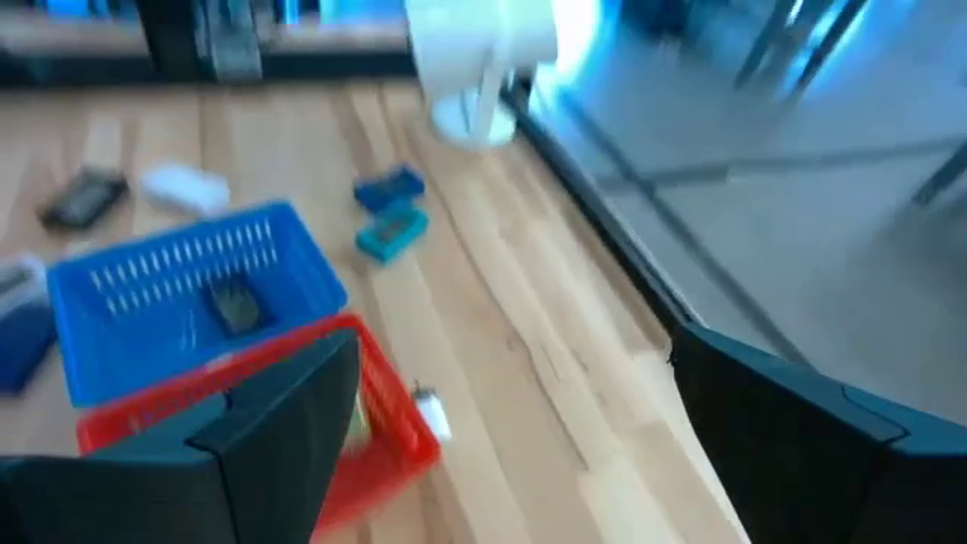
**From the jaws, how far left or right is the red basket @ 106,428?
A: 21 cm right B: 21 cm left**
B

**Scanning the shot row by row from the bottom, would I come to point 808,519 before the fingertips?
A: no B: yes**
B

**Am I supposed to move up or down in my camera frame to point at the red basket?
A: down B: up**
A

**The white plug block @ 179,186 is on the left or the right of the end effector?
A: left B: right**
A

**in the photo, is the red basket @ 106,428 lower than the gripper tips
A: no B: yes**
B

